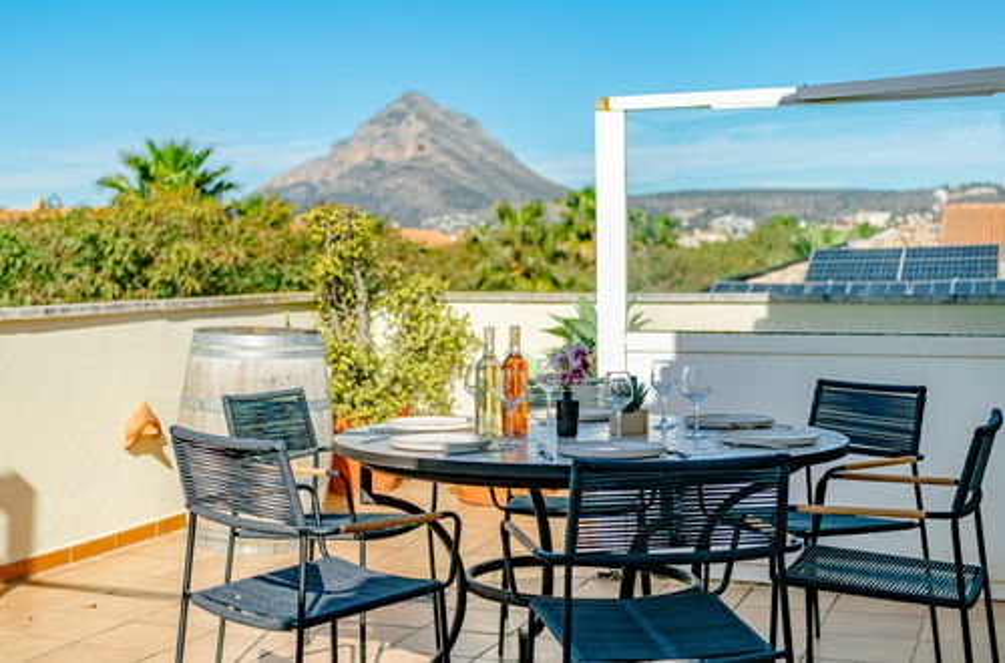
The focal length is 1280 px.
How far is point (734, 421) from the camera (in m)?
3.830
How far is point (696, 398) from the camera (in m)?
3.670
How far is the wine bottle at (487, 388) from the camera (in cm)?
374.9
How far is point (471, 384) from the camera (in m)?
3.781
